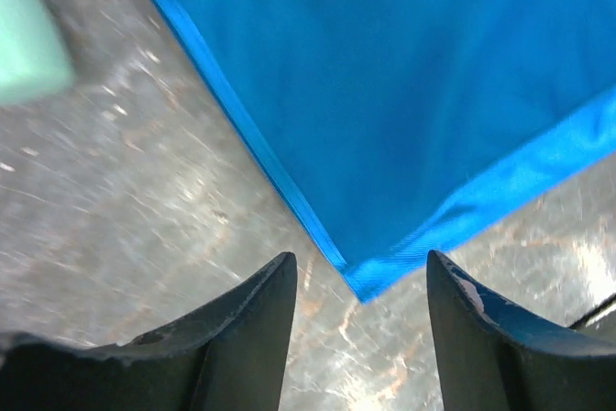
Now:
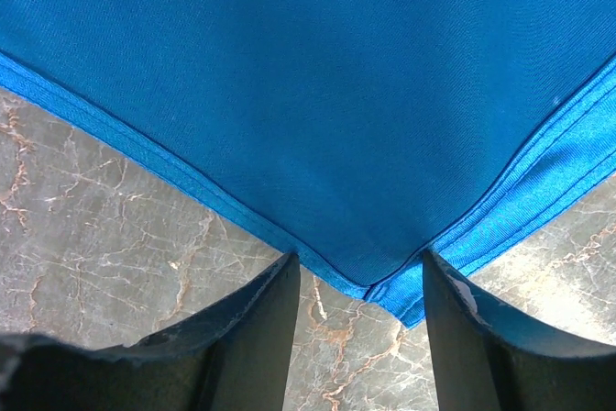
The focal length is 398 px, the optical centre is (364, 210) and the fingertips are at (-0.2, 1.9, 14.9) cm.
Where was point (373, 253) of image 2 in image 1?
[357, 242]
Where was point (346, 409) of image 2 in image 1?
[287, 385]
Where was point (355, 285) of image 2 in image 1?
[343, 260]
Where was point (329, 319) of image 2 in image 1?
[309, 291]
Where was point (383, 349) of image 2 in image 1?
[335, 325]
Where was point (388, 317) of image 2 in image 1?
[349, 297]
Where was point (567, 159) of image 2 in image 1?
[469, 212]
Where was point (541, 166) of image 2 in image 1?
[454, 213]
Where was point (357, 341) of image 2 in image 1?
[320, 315]
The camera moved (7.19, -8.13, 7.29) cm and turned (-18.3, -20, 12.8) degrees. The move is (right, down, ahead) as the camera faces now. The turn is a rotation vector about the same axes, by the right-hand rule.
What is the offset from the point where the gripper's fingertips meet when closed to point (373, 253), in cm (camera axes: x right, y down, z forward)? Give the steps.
Same point in image 1: (357, 242)
Lens distortion: small
Without the rotation = (357, 242) rotated by (18.3, 20, -12.8) degrees = (496, 95)
Disparity in y = 95 - 253 = -158 px
Pixels from centre = 95 - 210 = -115 px
Depth = (focal length * move down - pixels from centre * move ahead) / disparity = (398 * (-8.13) - (-115) * 7.29) / (-158) = (-3235.74 - (-838.35)) / (-158) = -2397.39 / (-158) = 15.2 cm
Right of the camera = (x - centre x) * depth / focal length = (373 - 364) * 15.2 / 398 = 0.3 cm
Down from the camera = (y - centre y) * depth / focal length = (253 - 210) * 15.2 / 398 = 1.6 cm
Offset = (right, down, depth) - fingertips = (0.3, 1.6, 15.2) - (-0.2, 1.9, 14.9) = (0.5, -0.3, 0.3) cm
Would closing now pinch that exact spot? yes
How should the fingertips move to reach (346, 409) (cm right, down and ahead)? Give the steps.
Same point in image 1: (287, 385)
Lens distortion: small
Without the rotation = (287, 385) rotated by (18.3, 20, -12.8) degrees = (452, 245)
Disparity in y = 245 - 409 = -164 px
Pixels from centre = 245 - 210 = 35 px
Depth = (focal length * move down - pixels from centre * move ahead) / disparity = (398 * (-8.13) - 35 * 7.29) / (-164) = (-3235.74 - 255.15) / (-164) = -3490.89 / (-164) = 21.3 cm
Right of the camera = (x - centre x) * depth / focal length = (346 - 364) * 21.3 / 398 = -1.0 cm
Down from the camera = (y - centre y) * depth / focal length = (409 - 210) * 21.3 / 398 = 10.7 cm
Offset = (right, down, depth) - fingertips = (-1.0, 10.7, 21.3) - (-0.2, 1.9, 14.9) = (-0.8, 8.8, 6.4) cm
Would closing now pinch that exact spot? no
